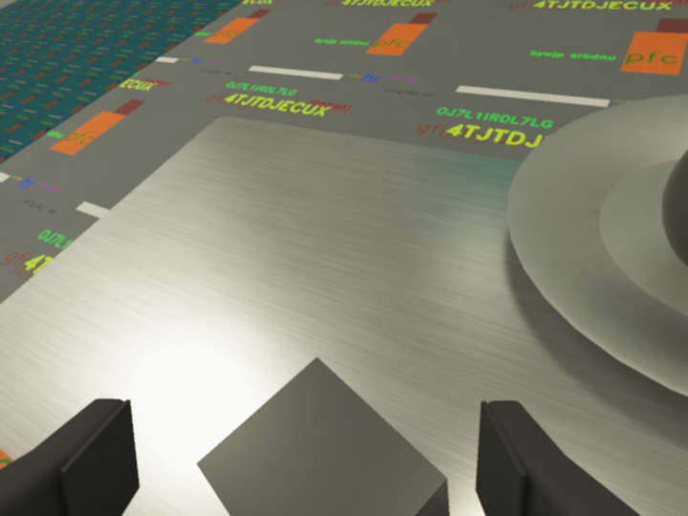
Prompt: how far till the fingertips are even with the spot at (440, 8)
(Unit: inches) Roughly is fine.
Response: That'd be 14 in.

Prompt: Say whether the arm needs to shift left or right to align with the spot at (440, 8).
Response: My answer: right.

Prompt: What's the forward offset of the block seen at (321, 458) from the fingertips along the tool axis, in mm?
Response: 19 mm more.

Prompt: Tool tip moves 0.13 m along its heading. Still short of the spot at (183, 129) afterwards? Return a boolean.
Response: True

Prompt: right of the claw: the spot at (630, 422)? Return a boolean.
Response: True

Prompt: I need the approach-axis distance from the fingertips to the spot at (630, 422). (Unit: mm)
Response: Close to 47 mm.

